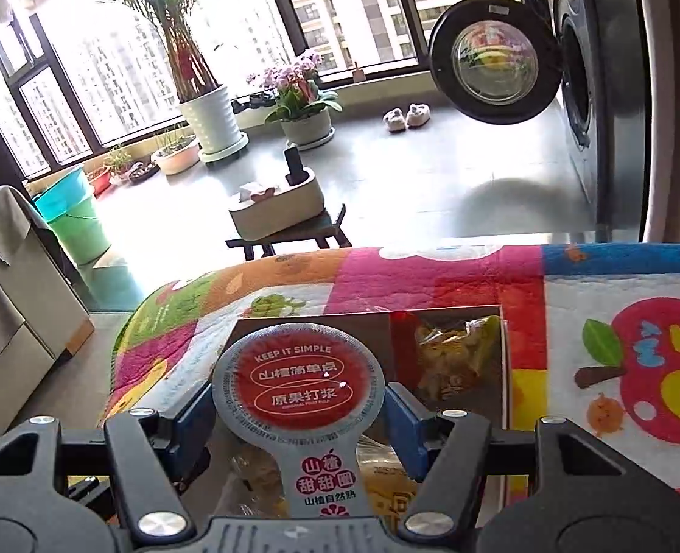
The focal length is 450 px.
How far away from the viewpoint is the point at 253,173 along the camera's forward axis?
7.531ft

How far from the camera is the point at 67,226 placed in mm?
1931

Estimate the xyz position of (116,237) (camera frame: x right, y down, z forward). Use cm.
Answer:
(-121.0, -21.9, 226.8)

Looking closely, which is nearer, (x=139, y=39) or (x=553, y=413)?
(x=553, y=413)

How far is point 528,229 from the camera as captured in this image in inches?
51.96

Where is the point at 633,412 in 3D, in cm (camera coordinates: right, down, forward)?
(20.0, 8.9, 25.1)

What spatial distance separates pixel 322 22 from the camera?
237.6 centimetres

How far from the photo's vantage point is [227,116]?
2.507 meters

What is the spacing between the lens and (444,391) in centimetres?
27.9

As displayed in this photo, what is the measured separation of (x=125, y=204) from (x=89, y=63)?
132.6 cm

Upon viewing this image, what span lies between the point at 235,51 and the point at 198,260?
59.56 inches

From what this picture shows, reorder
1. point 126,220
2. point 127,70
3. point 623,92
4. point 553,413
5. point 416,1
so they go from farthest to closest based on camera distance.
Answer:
point 127,70 > point 126,220 > point 416,1 > point 623,92 > point 553,413

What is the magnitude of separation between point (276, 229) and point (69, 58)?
9.892 ft

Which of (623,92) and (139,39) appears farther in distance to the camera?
(139,39)

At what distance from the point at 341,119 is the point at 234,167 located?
0.683 meters

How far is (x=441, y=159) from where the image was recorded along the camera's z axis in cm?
183.3

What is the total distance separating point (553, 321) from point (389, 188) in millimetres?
1481

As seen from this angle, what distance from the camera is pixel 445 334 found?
0.281m

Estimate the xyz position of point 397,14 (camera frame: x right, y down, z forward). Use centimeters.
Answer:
(34.8, -145.9, 224.5)

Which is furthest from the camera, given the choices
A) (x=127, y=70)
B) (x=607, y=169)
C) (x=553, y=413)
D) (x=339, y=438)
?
(x=127, y=70)

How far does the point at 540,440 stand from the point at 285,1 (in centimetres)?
276.4

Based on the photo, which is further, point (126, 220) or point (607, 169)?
point (126, 220)

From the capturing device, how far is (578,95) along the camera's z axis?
127.6 cm
